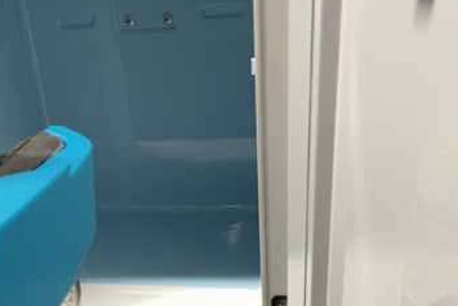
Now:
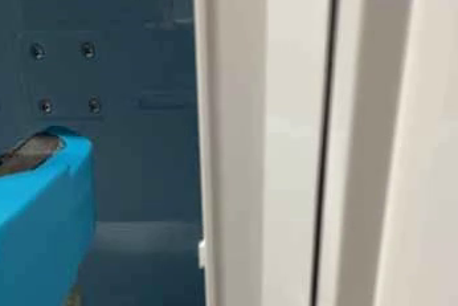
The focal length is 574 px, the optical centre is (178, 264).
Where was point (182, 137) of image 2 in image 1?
[237, 41]
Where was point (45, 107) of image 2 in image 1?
[130, 21]
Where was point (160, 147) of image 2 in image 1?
[220, 51]
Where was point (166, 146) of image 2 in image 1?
[224, 50]
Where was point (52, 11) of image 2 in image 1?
out of view
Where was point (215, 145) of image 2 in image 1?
out of view
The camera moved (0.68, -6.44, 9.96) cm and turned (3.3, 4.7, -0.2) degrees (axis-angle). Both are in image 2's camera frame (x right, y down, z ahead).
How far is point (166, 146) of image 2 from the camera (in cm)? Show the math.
Match in image 1: (224, 50)
Lens distortion: small
With the camera's turn undone = (224, 50) rotated by (-3.3, -4.7, 0.2) degrees = (177, 88)
Shift in y = 88 - 146 = -58 px
Pixels from centre = 88 - 264 = -176 px
Depth = (focal length · move down - pixels from centre · move ahead) / shift = (574 · (-6.44) - (-176) · 9.96) / (-58) = (-3696.56 - (-1752.96)) / (-58) = -1943.6 / (-58) = 33.5 cm
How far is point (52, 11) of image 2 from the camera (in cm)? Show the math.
Match in image 1: out of view, so can't triangulate
Estimated depth ≈ 31.6 cm
